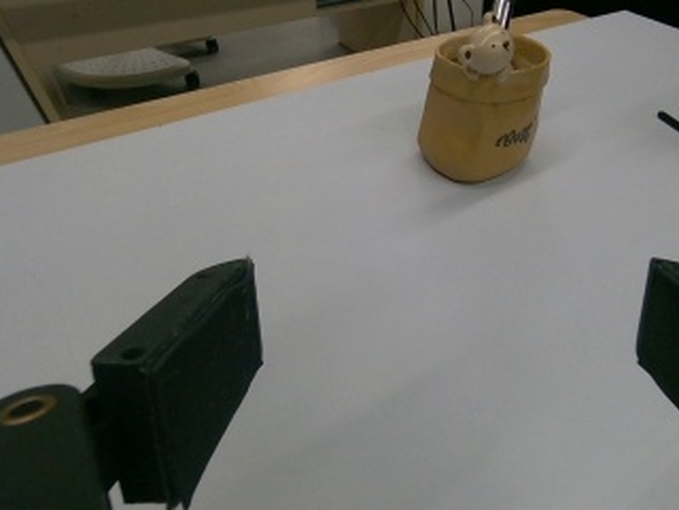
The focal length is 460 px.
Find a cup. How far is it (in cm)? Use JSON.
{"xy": [482, 109], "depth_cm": 28.6}
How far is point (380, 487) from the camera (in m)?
0.179
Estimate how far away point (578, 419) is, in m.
0.200
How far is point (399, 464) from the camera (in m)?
0.186
